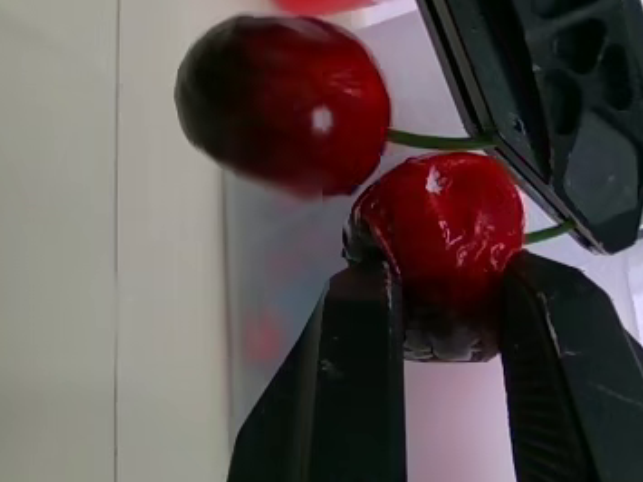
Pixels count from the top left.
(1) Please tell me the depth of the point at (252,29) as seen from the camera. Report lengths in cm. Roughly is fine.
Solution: 10 centimeters from the camera.
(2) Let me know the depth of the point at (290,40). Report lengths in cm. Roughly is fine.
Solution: Maybe 10 centimeters.
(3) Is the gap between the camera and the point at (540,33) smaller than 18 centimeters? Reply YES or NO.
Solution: YES
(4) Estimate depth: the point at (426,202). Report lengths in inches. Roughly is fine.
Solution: Estimated at 4 inches.
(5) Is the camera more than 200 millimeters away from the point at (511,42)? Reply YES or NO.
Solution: NO
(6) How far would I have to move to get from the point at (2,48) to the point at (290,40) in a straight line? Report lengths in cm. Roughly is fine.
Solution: Estimated: 25 centimeters.
